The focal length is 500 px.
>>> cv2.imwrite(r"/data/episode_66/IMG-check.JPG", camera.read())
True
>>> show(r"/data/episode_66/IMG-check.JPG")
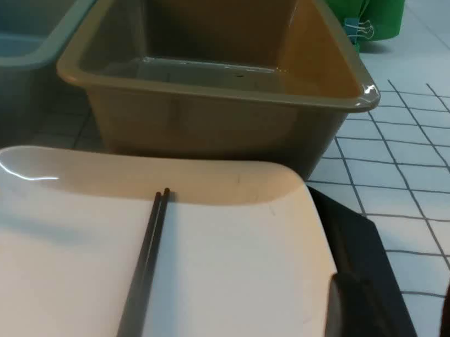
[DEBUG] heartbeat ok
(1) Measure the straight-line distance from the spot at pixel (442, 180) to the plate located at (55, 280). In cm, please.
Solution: around 33.2 cm
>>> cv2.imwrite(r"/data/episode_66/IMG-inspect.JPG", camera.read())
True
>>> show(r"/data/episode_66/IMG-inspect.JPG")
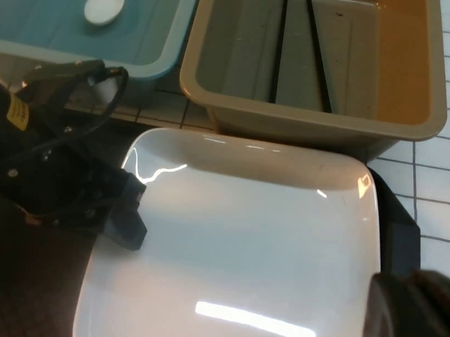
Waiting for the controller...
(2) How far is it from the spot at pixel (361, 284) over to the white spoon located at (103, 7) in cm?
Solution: around 40.8 cm
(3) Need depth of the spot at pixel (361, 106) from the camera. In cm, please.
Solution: around 53.9 cm
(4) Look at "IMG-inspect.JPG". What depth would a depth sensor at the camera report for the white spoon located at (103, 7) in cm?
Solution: around 57.3 cm
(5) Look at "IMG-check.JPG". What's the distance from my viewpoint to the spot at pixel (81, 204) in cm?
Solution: around 35.6 cm
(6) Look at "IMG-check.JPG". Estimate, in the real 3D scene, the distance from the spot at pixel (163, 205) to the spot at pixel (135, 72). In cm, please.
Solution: around 24.3 cm
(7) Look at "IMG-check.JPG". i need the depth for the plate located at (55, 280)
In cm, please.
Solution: around 29.6 cm
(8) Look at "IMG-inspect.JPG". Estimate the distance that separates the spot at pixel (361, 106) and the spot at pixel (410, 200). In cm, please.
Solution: around 11.7 cm
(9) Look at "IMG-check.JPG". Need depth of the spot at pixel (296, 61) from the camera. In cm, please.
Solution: around 56.4 cm
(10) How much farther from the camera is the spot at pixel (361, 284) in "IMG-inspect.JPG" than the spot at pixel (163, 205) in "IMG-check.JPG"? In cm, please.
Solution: 6.8 cm
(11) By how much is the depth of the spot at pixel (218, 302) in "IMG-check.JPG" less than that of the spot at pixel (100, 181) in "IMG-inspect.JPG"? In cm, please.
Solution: 6.1 cm
